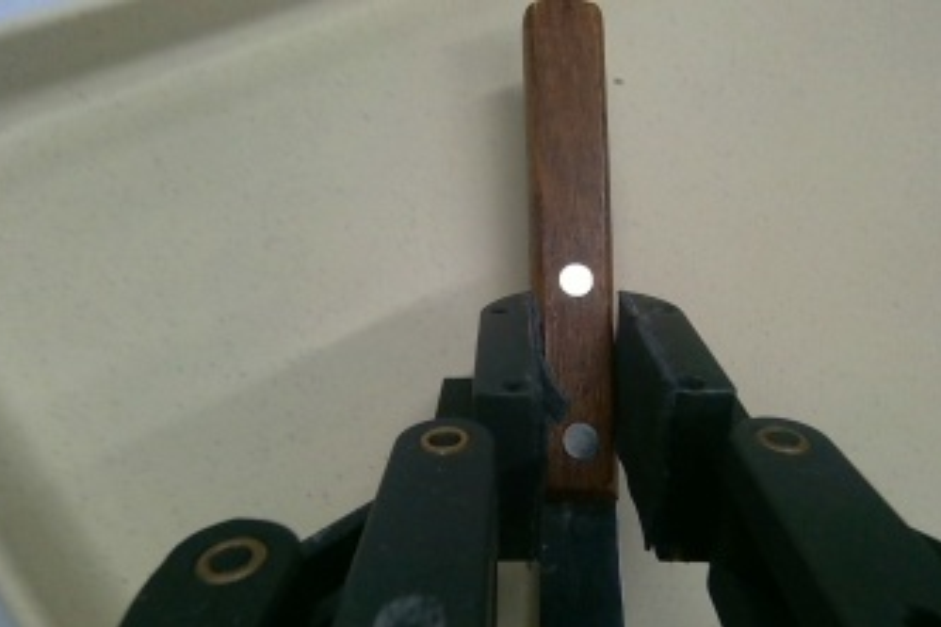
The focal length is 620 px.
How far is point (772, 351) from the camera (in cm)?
13.9
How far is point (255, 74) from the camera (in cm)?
12.2
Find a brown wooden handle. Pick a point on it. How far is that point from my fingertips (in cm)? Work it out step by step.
Where the fingertips would meet: pixel (569, 350), depth ≈ 11.2 cm
Brown wooden handle: pixel (575, 165), depth ≈ 9.6 cm
Ahead = object depth - fingertip depth = 9.6 - 11.2 = -1.6 cm
Right of the fingertips ≈ 0.0 cm
Down from the fingertips ≈ -2.9 cm
Distance = √(ahead² + right² + down²) = √((-1.6)² + 0.0² + (-2.9)²) = 3.3 cm
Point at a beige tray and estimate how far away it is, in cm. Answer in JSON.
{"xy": [221, 187], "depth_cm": 11.3}
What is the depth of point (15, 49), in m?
0.101
